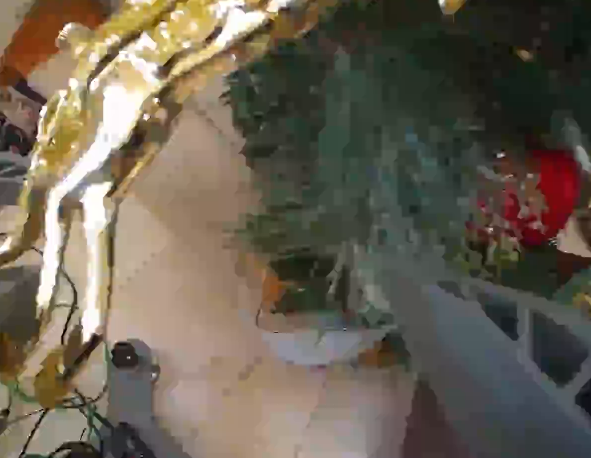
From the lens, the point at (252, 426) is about 1.2 m away.
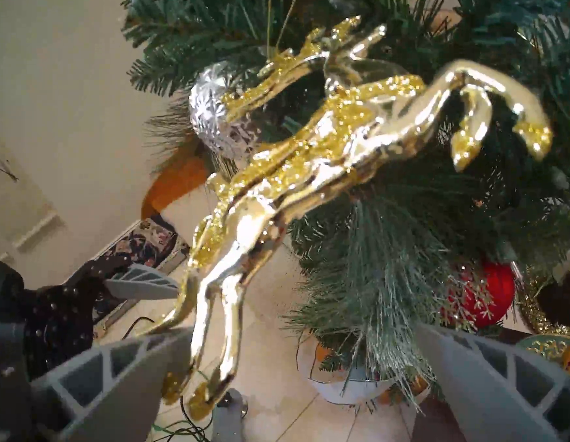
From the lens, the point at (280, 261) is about 1.5 m away.
